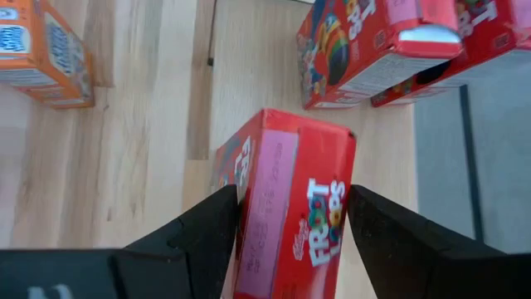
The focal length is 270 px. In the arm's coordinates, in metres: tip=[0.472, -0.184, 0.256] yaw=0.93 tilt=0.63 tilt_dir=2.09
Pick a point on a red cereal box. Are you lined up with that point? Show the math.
Red cereal box: at (286, 191)
Spot straight below the gripper: (294, 196)
Gap right in the image ~ -0.010 m
Gap up in the image ~ 0.001 m
Image right, in the arm's axes = (cos(yaw), sin(yaw)) = (cos(0.93), sin(0.93)) = (0.598, 0.802)
Image up, in the arm's axes = (-sin(yaw), cos(yaw)) = (-0.802, 0.598)
Move = gap right * image right + gap up * image up = -0.010 * (0.598, 0.802) + 0.001 * (-0.802, 0.598) = (-0.007, -0.007) m
Target = tip + move = (0.472, -0.184) + (-0.007, -0.007) = (0.465, -0.191) m
Distance to move = sqrt((-0.007)**2 + (-0.007)**2) = 0.010 m
Lined up (within 0.02 m)? 0.010 < 0.02, so yes
